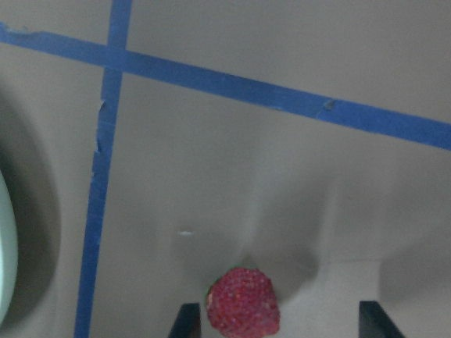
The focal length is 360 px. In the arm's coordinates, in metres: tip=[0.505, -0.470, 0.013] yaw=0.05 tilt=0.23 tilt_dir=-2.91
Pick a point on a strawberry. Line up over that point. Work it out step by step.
Strawberry: at (242, 306)
Where the gripper would land: (278, 319)
Error right in the picture ~ -0.015 m
Error up in the picture ~ 0.008 m
Picture right, in the arm's axes = (cos(yaw), sin(yaw)) = (cos(0.05), sin(0.05)) = (0.999, 0.050)
Picture up, in the arm's axes = (-sin(yaw), cos(yaw)) = (-0.050, 0.999)
Move = error right * picture right + error up * picture up = -0.015 * (0.999, 0.050) + 0.008 * (-0.050, 0.999) = (-0.015, 0.007) m
Target = tip + move = (0.505, -0.470) + (-0.015, 0.007) = (0.490, -0.463) m
Distance to move = sqrt((-0.015)**2 + 0.007**2) = 0.017 m
Lined up to begin with (within 0.02 m)? 0.017 < 0.02, so yes
